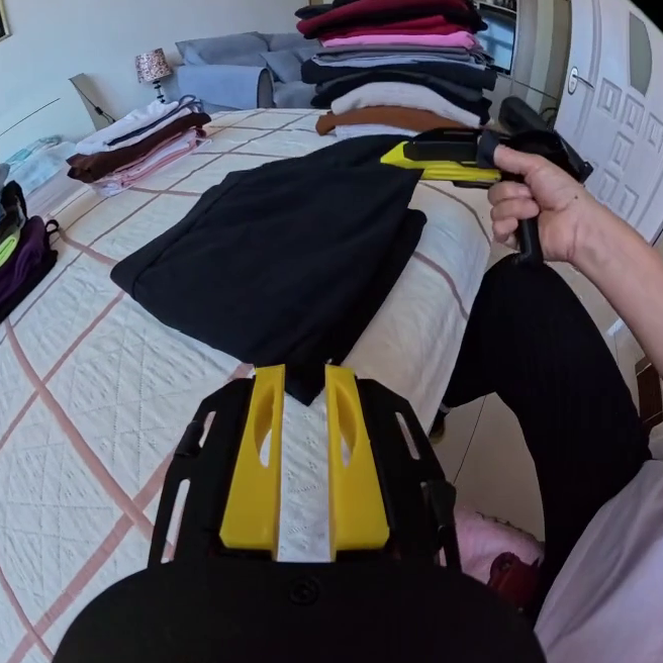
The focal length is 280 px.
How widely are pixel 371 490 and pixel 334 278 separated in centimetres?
25.4

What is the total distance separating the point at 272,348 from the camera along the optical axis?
0.26 metres

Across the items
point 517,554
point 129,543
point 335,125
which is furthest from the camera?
point 335,125

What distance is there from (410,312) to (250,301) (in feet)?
0.59

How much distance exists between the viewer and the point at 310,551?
0.629ft

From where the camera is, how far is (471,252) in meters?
0.45

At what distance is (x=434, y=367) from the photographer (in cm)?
32.6

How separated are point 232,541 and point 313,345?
217 millimetres

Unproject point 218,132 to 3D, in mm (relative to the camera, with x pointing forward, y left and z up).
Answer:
(788, 350, 688)

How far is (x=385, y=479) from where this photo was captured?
0.237ft

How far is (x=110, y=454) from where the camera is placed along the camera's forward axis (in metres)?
0.20

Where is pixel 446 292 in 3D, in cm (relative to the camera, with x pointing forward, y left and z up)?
(37.2, -15.6, 5.5)

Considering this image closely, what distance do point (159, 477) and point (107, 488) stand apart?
0.06 m

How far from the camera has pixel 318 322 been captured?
0.909 ft

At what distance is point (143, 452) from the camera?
0.20 meters

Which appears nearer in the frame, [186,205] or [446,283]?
[446,283]

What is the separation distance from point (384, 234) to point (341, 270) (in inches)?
3.18

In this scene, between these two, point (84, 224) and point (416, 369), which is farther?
point (84, 224)

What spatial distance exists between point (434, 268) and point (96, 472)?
1.523 feet

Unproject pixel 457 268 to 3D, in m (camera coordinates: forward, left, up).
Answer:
(0.402, -0.188, 0.097)

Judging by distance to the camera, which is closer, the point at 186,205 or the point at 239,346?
the point at 239,346

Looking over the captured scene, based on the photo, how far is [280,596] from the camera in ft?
0.12

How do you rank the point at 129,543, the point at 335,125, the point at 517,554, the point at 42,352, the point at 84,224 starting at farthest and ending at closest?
the point at 335,125, the point at 84,224, the point at 517,554, the point at 42,352, the point at 129,543
